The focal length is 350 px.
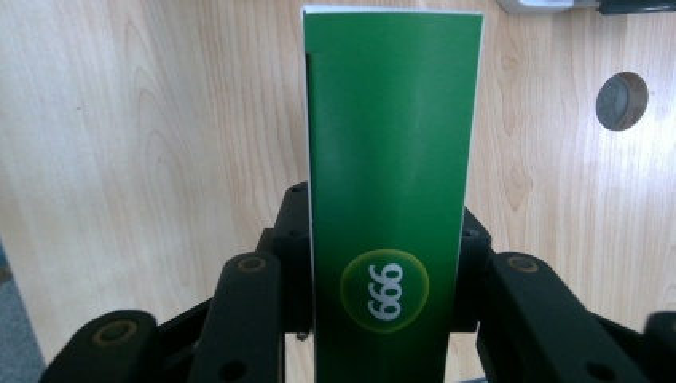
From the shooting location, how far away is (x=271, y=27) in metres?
0.250

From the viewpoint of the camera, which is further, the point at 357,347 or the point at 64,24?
the point at 64,24

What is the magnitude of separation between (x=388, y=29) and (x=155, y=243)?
10.73 inches

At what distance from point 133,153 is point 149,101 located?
0.134 ft

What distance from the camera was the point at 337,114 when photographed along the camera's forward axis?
6.1 cm

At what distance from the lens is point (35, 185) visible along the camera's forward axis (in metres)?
0.252

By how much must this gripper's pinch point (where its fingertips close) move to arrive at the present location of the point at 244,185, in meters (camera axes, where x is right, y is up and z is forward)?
(-0.081, 0.011, 0.159)

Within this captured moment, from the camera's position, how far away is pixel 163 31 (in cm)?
24.2

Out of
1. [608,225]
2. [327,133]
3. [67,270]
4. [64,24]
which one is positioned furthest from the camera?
[608,225]

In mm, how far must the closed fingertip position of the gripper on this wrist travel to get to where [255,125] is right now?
176

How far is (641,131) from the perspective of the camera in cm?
30.6

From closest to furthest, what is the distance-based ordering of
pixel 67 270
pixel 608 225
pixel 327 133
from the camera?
pixel 327 133, pixel 67 270, pixel 608 225

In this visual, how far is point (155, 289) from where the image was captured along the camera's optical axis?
0.280 m

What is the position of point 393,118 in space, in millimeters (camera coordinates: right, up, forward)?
(10, 13, 61)

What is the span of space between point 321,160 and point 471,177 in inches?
10.19

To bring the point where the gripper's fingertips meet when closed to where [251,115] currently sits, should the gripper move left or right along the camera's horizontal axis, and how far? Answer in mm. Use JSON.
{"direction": "left", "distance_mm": 74}

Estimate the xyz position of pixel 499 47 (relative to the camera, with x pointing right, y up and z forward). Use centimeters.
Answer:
(12.9, 11.4, 27.3)

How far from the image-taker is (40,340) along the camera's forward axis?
0.277m

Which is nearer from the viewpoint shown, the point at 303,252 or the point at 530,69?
the point at 303,252

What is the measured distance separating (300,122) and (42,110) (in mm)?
181

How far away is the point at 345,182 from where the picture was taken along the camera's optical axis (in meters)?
0.064

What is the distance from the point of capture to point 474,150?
28.9 cm

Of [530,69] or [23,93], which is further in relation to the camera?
[530,69]

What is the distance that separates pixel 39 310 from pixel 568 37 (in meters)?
0.476

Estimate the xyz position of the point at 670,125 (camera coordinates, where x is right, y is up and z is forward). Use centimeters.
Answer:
(29.8, 5.9, 30.8)

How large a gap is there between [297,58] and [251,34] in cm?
3.6

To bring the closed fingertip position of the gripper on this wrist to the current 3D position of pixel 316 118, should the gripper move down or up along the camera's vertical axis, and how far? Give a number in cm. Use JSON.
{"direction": "up", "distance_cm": 1.9}
